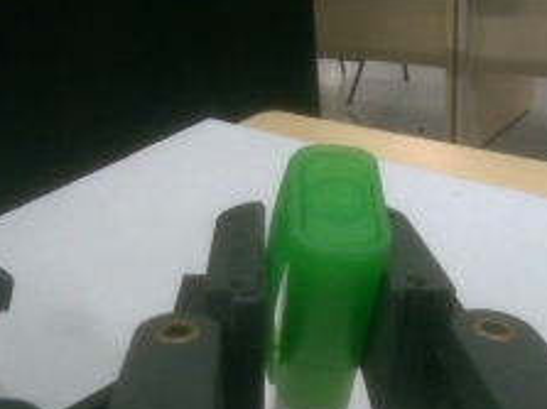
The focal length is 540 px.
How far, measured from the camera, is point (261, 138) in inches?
22.61

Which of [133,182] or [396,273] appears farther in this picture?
[133,182]

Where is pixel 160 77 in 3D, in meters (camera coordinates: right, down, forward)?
(-0.273, -0.308, 1.284)

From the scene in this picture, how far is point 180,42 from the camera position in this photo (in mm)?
1312

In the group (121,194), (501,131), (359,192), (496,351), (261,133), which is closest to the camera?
(496,351)

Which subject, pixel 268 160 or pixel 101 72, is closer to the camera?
pixel 268 160

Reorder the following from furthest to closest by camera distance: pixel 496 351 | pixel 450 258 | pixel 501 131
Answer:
pixel 501 131
pixel 450 258
pixel 496 351

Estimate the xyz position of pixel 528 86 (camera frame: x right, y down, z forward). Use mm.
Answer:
(966, -447, 2043)

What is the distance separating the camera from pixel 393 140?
561 millimetres

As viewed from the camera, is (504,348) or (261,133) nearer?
(504,348)

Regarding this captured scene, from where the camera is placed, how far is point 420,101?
2358 mm

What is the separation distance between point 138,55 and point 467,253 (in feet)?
3.44

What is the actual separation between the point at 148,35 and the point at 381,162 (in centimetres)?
92.6

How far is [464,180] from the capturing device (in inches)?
17.36

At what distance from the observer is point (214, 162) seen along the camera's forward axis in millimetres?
539

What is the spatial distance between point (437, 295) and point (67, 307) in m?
0.34

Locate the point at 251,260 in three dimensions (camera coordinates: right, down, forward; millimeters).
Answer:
(-3, 9, 83)

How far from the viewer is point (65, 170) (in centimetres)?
112.9

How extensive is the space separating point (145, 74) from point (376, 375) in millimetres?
1257

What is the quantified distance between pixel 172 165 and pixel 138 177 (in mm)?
37

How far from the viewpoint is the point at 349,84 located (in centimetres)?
265.7

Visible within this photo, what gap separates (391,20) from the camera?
6.002 ft

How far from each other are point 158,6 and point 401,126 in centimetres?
120.3
